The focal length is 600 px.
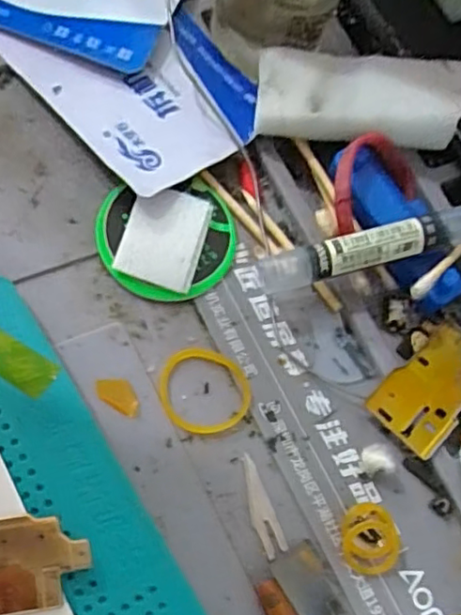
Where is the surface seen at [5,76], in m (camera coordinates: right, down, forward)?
(-0.064, -0.061, 0.186)

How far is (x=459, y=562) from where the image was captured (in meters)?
0.147

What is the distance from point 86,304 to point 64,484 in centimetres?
5.0

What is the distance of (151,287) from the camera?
0.541 feet

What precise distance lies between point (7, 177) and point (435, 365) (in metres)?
0.126

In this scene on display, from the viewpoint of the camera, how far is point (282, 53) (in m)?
0.189

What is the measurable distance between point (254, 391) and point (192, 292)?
0.103 ft

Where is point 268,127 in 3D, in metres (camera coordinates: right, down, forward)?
(0.010, -0.046, 0.184)

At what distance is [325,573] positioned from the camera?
140 millimetres

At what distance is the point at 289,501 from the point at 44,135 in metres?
0.121

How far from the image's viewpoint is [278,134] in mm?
186

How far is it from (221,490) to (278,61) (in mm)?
118

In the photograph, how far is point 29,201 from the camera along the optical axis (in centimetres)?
17.1

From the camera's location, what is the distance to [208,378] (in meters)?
0.158

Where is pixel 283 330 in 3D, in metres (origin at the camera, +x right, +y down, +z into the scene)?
(0.014, 0.008, 0.168)

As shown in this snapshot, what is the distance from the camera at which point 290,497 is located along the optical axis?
0.147 metres

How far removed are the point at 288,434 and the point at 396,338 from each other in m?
0.044

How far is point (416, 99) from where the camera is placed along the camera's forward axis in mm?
182
